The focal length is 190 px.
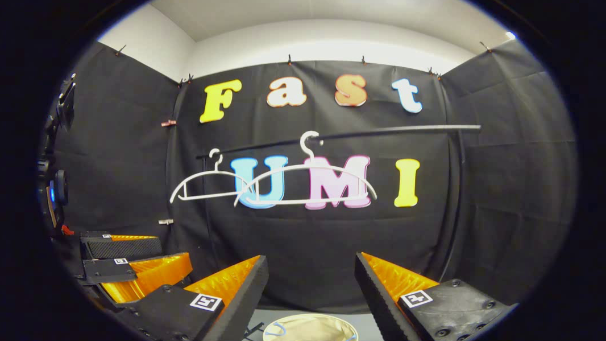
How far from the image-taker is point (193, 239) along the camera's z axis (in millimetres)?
910

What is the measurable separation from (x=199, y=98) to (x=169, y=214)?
2.749 feet

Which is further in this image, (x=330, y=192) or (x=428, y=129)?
(x=330, y=192)

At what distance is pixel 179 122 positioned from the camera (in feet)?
3.05

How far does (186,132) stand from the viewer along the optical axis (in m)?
0.93

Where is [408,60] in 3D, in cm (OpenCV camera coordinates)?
(81.6, -99.1, 99.5)

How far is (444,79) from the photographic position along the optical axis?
2.817ft

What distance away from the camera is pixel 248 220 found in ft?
3.01

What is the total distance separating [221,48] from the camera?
1.24 meters

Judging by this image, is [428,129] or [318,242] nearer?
[428,129]

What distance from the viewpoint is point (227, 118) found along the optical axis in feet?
3.05

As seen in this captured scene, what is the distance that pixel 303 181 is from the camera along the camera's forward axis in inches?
35.64

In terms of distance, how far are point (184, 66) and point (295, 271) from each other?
2.26 metres

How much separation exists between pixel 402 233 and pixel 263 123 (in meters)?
1.02

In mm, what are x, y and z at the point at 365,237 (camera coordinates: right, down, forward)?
(332, 402, 862)

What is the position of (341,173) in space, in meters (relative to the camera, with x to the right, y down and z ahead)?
(0.193, 0.016, 0.898)

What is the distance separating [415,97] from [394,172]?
0.57 meters

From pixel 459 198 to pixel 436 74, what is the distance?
1023 millimetres

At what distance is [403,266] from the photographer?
0.83 meters

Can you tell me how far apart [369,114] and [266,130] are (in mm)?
557
